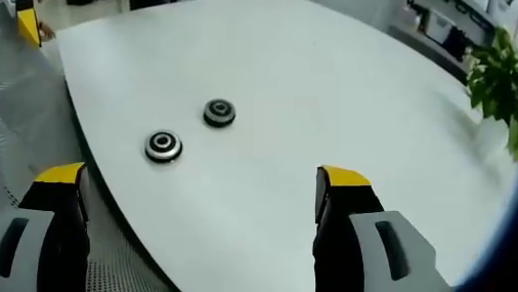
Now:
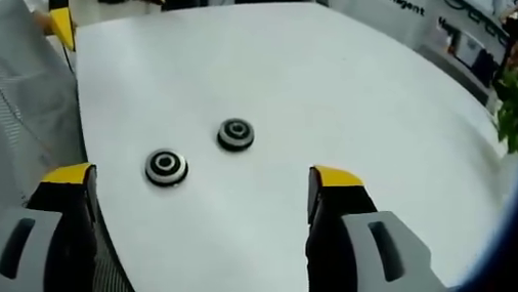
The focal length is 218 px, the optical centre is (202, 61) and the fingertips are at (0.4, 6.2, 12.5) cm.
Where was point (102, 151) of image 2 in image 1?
[101, 136]
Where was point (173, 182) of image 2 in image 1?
[170, 158]
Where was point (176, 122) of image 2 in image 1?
[164, 106]
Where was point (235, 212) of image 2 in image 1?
[229, 179]
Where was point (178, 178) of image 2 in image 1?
[174, 155]
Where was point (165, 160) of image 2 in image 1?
[162, 139]
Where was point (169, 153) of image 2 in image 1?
[165, 133]
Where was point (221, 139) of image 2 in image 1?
[207, 117]
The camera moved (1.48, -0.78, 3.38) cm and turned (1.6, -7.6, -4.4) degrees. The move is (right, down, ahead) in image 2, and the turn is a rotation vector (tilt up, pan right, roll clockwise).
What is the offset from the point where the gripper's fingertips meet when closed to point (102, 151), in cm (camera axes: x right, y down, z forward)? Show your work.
In image 1: (101, 136)
Lens distortion: significant, but it mostly cancels in the depth
Without the rotation = (101, 136) rotated by (-1.6, 7.6, 4.4) degrees = (128, 132)
Disparity in x = 128 - 102 = 26 px
Pixels from centre = 128 - 202 = -74 px
Depth = (focal length · move right - pixels from centre · move ahead) / disparity = (218 · 1.48 - (-74) · 3.38) / 26 = (322.64 - (-250.12)) / 26 = 572.76 / 26 = 22.0 cm
Right of the camera ≈ -11.6 cm
Down from the camera ≈ 10.4 cm
Offset = (right, down, depth) - fingertips = (-11.6, 10.4, 22.0) - (0.4, 6.2, 12.5) = (-12.0, 4.2, 9.5) cm
Would the fingertips close on that exact spot? no
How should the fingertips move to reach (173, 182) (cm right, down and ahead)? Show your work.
In image 1: (170, 158)
Lens distortion: too large to triangulate
Estimated depth ≈ 18.5 cm
Right of the camera ≈ -2.8 cm
Down from the camera ≈ 11.6 cm
Offset = (right, down, depth) - fingertips = (-2.8, 11.6, 18.5) - (0.4, 6.2, 12.5) = (-3.2, 5.4, 6.0) cm
Would the fingertips close on that exact spot? no
